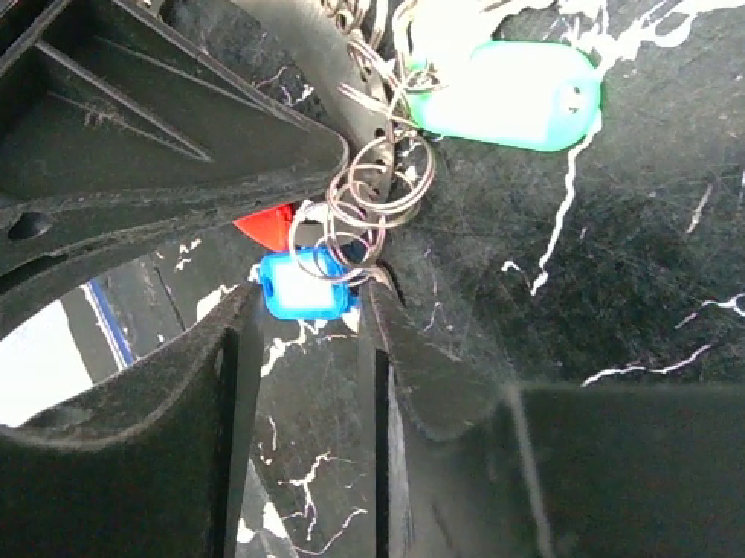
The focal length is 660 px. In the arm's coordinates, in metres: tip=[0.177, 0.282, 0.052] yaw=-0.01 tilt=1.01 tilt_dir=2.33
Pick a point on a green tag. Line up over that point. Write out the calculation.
Green tag: pixel (503, 96)
Going straight down, the gripper lands at: (418, 261)
Offset right in the picture ≈ 0.026 m
Offset up in the picture ≈ 0.043 m
Picture right, in the arm's axes = (cos(yaw), sin(yaw)) = (cos(-0.01), sin(-0.01)) = (1.000, -0.010)
Picture up, in the arm's axes = (-sin(yaw), cos(yaw)) = (0.010, 1.000)
Move = offset right × picture right + offset up × picture up = 0.026 × (1.000, -0.010) + 0.043 × (0.010, 1.000) = (0.026, 0.043) m
New position = tip + move = (0.177, 0.282) + (0.026, 0.043) = (0.203, 0.325) m
Length of the move = √(0.026² + 0.043²) = 0.050 m
Lined up before moving (within 0.02 m)? 0.050 ≥ 0.02, so no
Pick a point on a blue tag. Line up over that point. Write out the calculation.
Blue tag: pixel (304, 287)
Going straight down, the gripper lands at: (418, 261)
Offset right in the picture ≈ -0.041 m
Offset up in the picture ≈ -0.016 m
Picture right, in the arm's axes = (cos(yaw), sin(yaw)) = (cos(-0.01), sin(-0.01)) = (1.000, -0.010)
Picture up, in the arm's axes = (-sin(yaw), cos(yaw)) = (0.010, 1.000)
Move = offset right × picture right + offset up × picture up = -0.041 × (1.000, -0.010) + (-0.016) × (0.010, 1.000) = (-0.041, -0.016) m
New position = tip + move = (0.177, 0.282) + (-0.041, -0.016) = (0.136, 0.266) m
Length of the move = √((-0.041)² + (-0.016)²) = 0.044 m
Lined up before moving (within 0.02 m)? 0.044 ≥ 0.02, so no
